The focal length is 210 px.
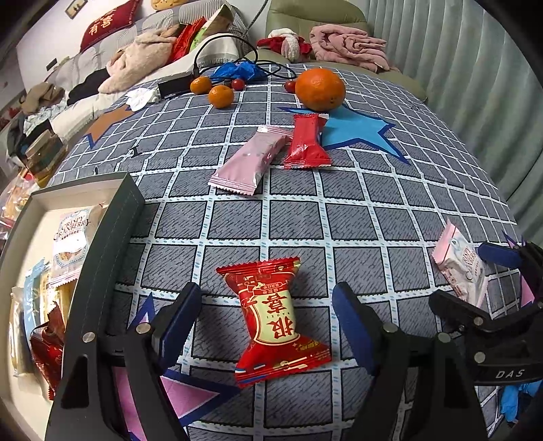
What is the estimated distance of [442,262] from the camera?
0.355 feet

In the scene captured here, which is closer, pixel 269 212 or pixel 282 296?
pixel 282 296

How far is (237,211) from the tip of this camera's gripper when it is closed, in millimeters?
56

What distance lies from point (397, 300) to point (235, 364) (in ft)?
0.35

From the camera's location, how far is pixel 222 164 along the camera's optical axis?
0.580 feet

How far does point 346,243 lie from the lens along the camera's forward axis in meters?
0.13

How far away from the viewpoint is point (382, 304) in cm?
11.0

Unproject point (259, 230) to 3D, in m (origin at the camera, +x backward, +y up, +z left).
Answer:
(-0.140, 0.001, 0.004)

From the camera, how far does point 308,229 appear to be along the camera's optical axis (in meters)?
0.14

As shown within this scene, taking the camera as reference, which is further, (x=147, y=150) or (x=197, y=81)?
(x=197, y=81)

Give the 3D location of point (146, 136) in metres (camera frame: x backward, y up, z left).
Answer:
(-0.218, 0.123, 0.154)

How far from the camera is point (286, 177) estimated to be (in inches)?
6.55

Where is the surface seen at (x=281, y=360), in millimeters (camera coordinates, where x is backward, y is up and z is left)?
(-86, -61, -7)

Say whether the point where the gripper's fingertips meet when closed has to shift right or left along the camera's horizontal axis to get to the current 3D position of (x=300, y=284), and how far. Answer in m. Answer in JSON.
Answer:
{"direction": "right", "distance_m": 0.020}

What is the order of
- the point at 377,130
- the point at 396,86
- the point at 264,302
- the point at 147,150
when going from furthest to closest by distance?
the point at 396,86 > the point at 377,130 > the point at 147,150 > the point at 264,302

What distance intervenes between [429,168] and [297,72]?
345mm

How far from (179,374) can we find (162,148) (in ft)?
0.70

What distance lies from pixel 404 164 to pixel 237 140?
0.18 metres

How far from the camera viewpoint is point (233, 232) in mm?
139

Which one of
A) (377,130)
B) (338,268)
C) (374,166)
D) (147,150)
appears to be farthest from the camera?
(377,130)

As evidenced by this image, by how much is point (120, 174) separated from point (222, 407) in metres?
0.17

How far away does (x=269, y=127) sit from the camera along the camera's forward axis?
0.636 feet

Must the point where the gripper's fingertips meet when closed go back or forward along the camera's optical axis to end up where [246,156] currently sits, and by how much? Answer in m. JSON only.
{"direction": "forward", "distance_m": 0.030}

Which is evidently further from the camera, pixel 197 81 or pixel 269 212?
pixel 197 81

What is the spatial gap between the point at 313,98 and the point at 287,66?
274 mm

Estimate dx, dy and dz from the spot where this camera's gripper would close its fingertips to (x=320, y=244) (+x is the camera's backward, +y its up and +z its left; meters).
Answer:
(-0.003, 0.026, -0.036)

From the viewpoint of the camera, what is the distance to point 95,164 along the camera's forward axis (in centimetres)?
19.4
